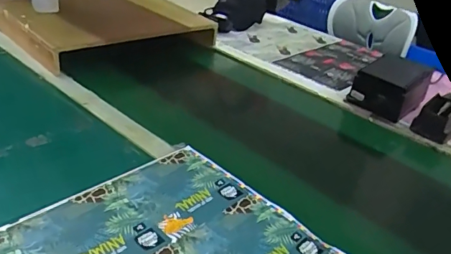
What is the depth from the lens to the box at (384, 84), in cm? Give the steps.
Edge pixels: (357, 71), (423, 100)
Actual size across the view: about 15.3 cm
Apparent size = sqrt((423 - 357)^2 + (100 - 71)^2) = 72 px
Focal length: about 430 px
Depth = focal length * actual size / apparent size = 430 * 15.3 / 72 = 91.4 cm
